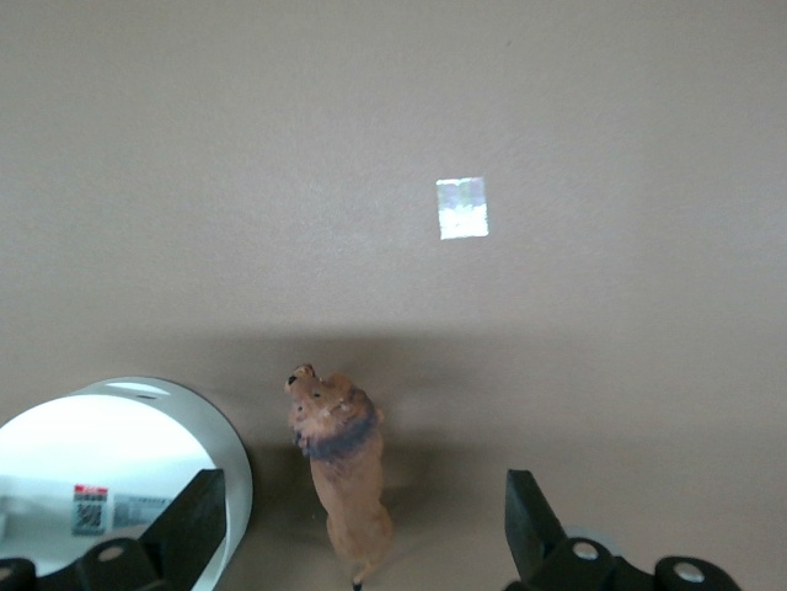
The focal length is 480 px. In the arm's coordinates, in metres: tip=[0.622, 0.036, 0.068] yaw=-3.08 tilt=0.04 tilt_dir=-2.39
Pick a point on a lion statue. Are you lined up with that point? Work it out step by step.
Lion statue: at (344, 474)
Going straight down, the gripper lands at: (369, 453)
Gap right in the picture ≈ -0.009 m
Gap up in the picture ≈ -0.007 m
Picture right, in the arm's axes = (cos(yaw), sin(yaw)) = (cos(-3.08), sin(-3.08)) = (-0.998, -0.062)
Picture up, in the arm's axes = (-sin(yaw), cos(yaw)) = (0.062, -0.998)
Move = gap right × picture right + gap up × picture up = -0.009 × (-0.998, -0.062) + (-0.007) × (0.062, -0.998) = (0.009, 0.008) m
Goal = tip + move = (0.622, 0.036) + (0.009, 0.008) = (0.631, 0.044) m
Length of the move = √(0.009² + 0.008²) = 0.012 m
Lined up (within 0.02 m)? 0.012 < 0.02, so yes
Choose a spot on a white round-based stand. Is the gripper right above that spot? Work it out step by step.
White round-based stand: at (117, 479)
Going straight down, the gripper lands at: (369, 453)
Gap right in the picture ≈ -0.114 m
Gap up in the picture ≈ -0.020 m
Picture right, in the arm's axes = (cos(yaw), sin(yaw)) = (cos(-3.08), sin(-3.08)) = (-0.998, -0.062)
Picture up, in the arm's axes = (-sin(yaw), cos(yaw)) = (0.062, -0.998)
Move = gap right × picture right + gap up × picture up = -0.114 × (-0.998, -0.062) + (-0.020) × (0.062, -0.998) = (0.113, 0.027) m
Goal = tip + move = (0.622, 0.036) + (0.113, 0.027) = (0.735, 0.063) m
Length of the move = √(0.113² + 0.027²) = 0.116 m
Lined up (within 0.02 m)? 0.116 ≥ 0.02, so no
